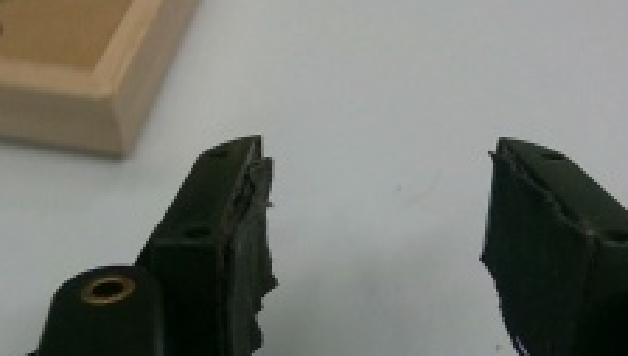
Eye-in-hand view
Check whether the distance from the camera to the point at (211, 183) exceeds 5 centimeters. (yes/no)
Yes.

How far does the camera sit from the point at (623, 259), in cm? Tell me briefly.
7.2 centimeters, roughly.

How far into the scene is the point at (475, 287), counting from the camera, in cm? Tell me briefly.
Somewhere near 16.8 centimeters.

